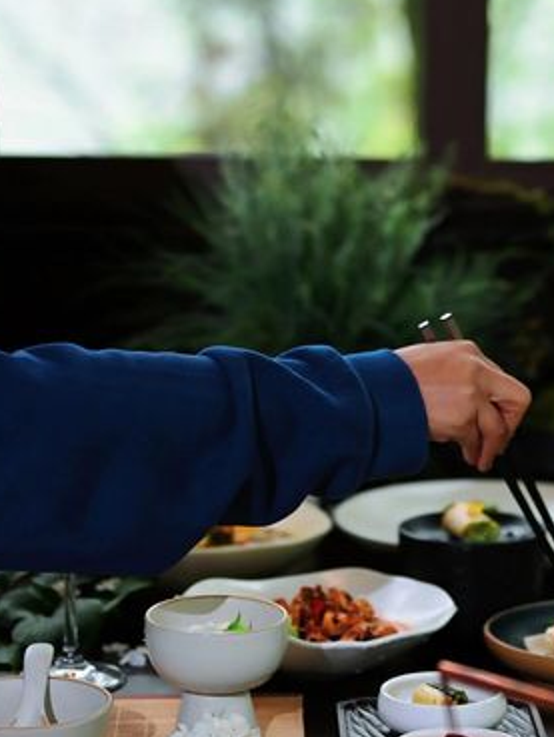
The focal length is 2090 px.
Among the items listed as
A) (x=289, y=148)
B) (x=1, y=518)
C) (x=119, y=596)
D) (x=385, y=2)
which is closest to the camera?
(x=1, y=518)

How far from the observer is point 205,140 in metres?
6.24

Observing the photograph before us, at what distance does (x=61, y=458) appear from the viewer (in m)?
1.38

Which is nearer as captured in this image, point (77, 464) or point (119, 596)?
point (77, 464)

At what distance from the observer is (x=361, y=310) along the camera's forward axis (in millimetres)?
2588

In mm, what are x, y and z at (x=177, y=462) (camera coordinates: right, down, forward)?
(-66, 62, 1404)

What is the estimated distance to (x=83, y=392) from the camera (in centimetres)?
139

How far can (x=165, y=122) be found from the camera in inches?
250

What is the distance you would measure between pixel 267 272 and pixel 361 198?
16 cm

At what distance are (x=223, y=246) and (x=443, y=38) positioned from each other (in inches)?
25.6

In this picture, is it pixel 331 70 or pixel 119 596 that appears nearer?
pixel 119 596

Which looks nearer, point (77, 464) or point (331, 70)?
point (77, 464)

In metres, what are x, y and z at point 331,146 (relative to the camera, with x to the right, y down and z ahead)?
(0.07, -0.31, 2.90)

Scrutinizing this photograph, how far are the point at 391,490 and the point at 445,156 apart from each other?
3.10 ft

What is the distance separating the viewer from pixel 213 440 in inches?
55.5

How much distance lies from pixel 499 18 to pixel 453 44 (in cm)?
334

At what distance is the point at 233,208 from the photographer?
2.74 metres

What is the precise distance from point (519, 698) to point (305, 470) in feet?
1.14

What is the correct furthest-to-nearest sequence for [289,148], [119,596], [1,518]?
[289,148]
[119,596]
[1,518]

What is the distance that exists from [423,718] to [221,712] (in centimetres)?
15

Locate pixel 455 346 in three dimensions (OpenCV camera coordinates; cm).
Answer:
(13, -2, 151)

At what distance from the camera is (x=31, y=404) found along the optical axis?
137 centimetres

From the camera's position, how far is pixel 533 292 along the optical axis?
112 inches
